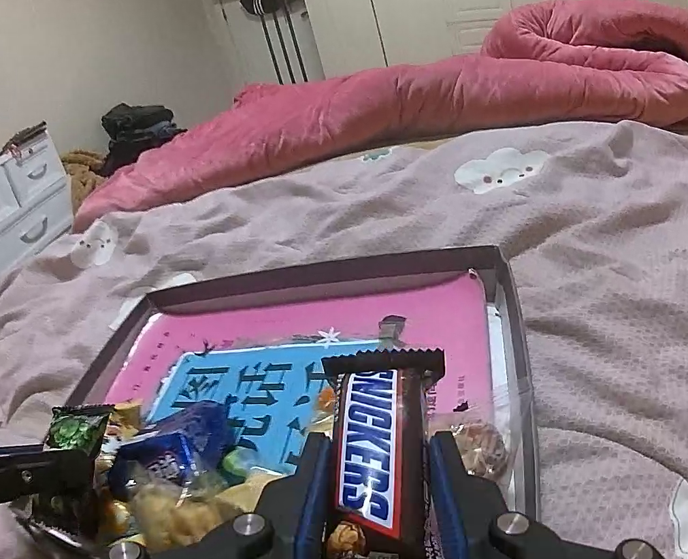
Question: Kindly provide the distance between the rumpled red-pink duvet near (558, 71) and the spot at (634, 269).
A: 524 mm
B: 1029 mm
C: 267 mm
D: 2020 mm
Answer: A: 524 mm

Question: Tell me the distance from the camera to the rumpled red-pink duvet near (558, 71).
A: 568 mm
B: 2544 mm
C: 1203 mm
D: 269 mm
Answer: A: 568 mm

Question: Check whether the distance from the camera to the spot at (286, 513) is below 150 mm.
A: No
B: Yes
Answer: B: Yes

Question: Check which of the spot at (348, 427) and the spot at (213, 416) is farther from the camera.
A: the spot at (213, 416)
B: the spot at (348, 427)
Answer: A: the spot at (213, 416)

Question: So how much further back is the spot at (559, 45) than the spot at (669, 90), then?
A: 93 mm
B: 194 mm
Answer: B: 194 mm

